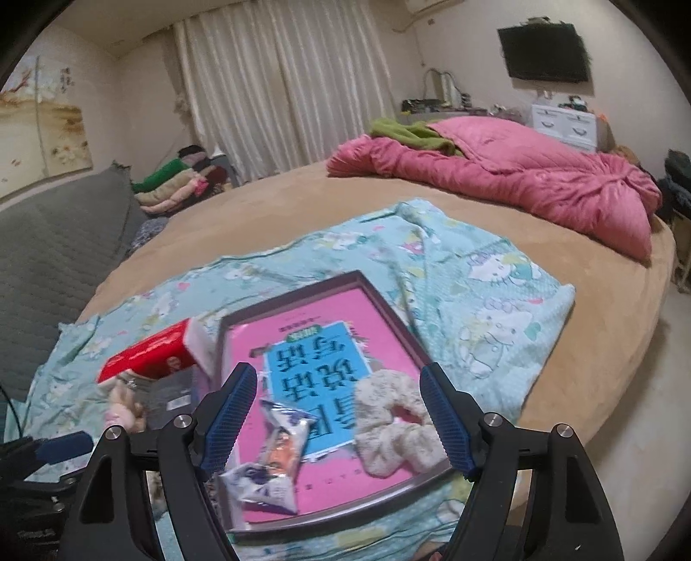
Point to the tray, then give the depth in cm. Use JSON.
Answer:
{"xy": [317, 300], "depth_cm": 40.3}

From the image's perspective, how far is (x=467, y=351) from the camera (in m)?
0.262

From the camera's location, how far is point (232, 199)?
131.0 cm

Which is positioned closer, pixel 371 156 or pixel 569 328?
pixel 569 328

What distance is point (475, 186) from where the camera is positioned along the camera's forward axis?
1.993 ft

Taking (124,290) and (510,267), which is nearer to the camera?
(510,267)

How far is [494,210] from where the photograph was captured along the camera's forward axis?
0.553 m

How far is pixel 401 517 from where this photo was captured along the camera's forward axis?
5.71 inches

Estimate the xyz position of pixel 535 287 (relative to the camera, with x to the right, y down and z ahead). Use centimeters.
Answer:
(28.6, -1.2, 31.6)

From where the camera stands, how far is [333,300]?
15.64 inches

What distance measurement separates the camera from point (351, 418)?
241 millimetres

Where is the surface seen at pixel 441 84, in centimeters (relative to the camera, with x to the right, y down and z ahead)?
(132.9, -279.4, 252.5)

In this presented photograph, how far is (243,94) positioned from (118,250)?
2050 mm

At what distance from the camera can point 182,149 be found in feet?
6.849

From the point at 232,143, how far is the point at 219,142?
15.1cm

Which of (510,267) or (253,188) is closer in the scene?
(510,267)

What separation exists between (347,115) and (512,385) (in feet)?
10.254

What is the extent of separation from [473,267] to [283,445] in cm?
35.8
